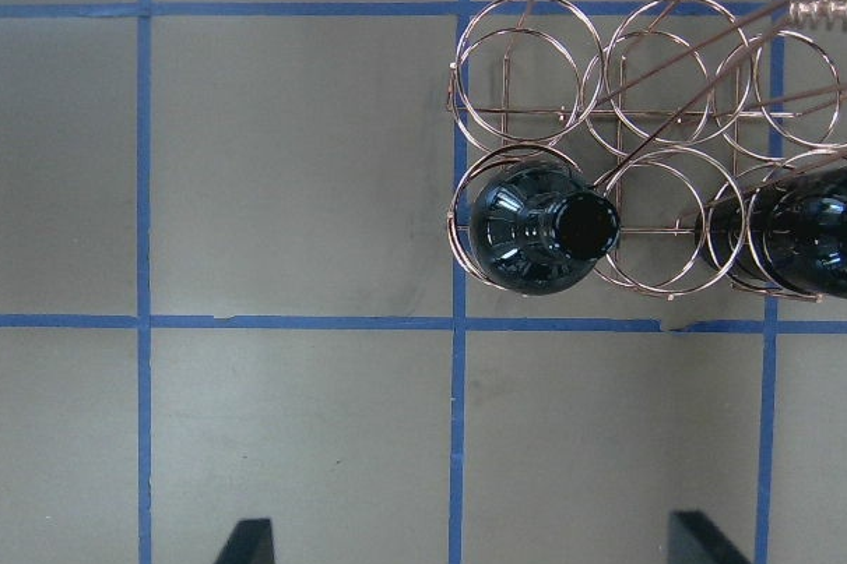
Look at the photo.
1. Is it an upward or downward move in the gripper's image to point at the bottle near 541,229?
up
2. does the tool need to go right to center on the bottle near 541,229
yes
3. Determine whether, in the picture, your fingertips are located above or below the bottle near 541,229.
below
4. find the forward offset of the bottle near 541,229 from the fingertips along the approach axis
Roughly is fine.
10 cm
